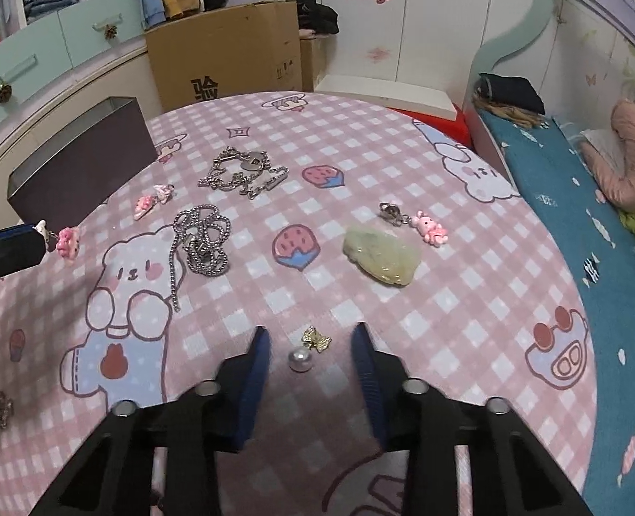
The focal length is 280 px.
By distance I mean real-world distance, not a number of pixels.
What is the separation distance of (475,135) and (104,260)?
4.499 feet

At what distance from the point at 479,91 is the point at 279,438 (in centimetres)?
144.5

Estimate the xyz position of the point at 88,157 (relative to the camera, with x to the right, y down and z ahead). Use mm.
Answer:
(-188, -86, 166)

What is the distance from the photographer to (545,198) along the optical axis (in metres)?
0.63

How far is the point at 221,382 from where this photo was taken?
0.264ft

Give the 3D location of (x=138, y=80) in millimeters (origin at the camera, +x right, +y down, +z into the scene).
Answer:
(-601, -614, 677)

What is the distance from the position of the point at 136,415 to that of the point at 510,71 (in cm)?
167.4

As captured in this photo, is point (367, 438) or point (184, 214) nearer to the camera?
point (367, 438)

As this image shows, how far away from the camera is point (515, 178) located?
0.71m

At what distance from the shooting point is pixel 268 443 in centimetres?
9.8

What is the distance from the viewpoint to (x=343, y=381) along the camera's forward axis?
0.376 ft

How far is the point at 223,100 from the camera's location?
1.010 feet

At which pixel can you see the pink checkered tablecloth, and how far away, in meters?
[473, 282], 0.143 meters

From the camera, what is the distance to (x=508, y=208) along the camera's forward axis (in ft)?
0.59

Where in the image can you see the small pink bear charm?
(68, 241)

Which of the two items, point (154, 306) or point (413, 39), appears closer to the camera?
point (154, 306)

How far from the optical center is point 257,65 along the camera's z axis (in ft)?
2.23

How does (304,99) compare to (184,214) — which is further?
(304,99)

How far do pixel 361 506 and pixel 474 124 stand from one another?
140.9 centimetres
